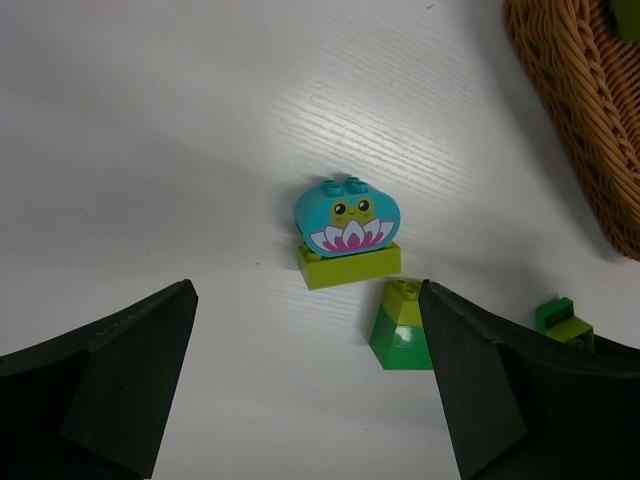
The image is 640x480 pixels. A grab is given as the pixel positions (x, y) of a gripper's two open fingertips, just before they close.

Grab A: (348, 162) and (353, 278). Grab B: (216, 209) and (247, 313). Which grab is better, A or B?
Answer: A

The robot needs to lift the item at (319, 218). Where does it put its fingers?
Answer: [[284, 210], [401, 243]]

